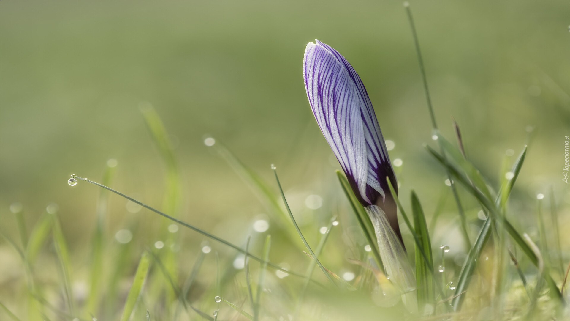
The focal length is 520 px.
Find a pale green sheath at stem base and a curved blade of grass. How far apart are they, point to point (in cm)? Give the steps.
Pale green sheath at stem base: pixel (394, 256), depth ≈ 11.3 cm
Curved blade of grass: pixel (192, 228), depth ≈ 11.2 cm
Gap in the image plane ≈ 4.4 cm
Depth gap = 11.3 − 11.2 = 0.1 cm
Straight-line distance = √(gap in the image plane² + depth gap²) = √(4.4² + 0.1²) = 4.4 cm
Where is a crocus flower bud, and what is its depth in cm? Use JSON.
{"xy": [357, 152], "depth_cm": 11.1}
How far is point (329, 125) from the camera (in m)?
0.11
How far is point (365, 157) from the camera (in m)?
0.11
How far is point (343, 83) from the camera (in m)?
0.11
